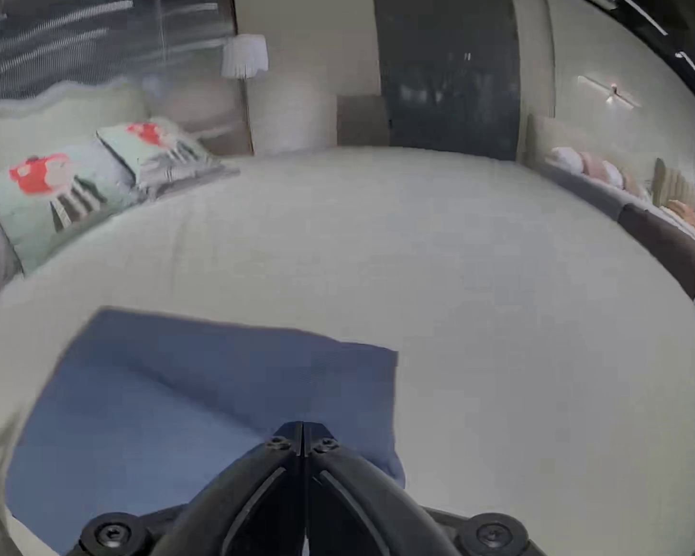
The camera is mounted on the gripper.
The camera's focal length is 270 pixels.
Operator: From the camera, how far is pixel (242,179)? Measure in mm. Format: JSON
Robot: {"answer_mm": 705}
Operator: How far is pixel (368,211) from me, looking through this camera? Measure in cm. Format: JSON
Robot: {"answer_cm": 43.1}
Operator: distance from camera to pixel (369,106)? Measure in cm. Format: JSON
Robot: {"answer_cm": 176.3}
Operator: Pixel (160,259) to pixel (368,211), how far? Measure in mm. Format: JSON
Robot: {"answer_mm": 321}
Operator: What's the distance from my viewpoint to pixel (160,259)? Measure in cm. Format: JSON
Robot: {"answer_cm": 31.9}
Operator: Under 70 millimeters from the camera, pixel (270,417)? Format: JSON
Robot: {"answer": false}
